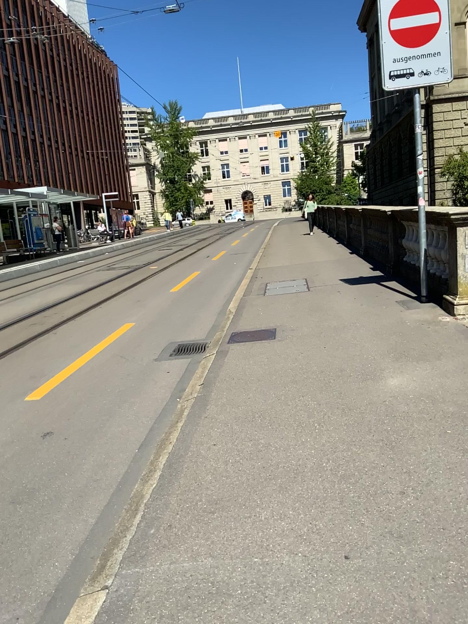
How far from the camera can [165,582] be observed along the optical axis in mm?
2008

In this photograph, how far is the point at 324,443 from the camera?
2.94m

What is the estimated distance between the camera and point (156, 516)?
8.16ft

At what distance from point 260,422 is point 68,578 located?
1.52 meters

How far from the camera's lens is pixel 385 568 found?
1.93 metres

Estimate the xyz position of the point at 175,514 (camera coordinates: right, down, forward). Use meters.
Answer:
(-0.28, 0.97, 2.47)

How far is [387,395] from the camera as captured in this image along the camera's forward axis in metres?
3.52

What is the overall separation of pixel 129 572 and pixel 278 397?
1868mm

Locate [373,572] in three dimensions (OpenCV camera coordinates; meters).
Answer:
(0.51, 0.97, 1.91)

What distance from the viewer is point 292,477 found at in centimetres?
263

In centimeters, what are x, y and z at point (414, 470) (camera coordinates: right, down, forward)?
(88, 79, 256)

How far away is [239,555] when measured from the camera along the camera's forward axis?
2.11 meters

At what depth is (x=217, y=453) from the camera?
303 cm

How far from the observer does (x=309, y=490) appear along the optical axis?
2.50 metres

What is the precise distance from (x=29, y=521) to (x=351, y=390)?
220 cm
